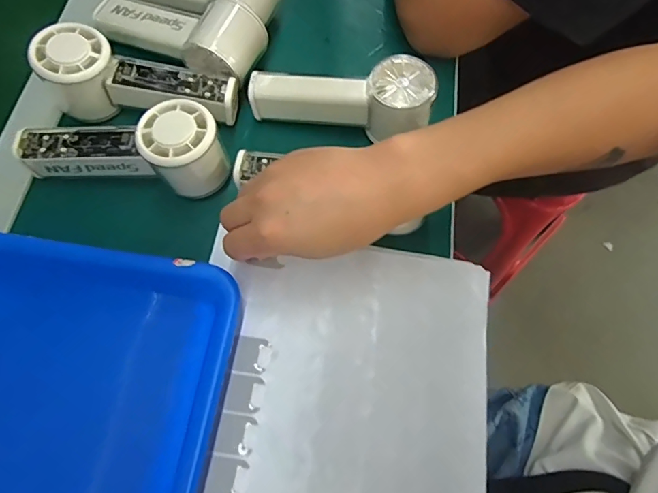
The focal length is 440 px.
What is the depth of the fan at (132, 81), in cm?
35.9
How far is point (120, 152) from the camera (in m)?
0.314
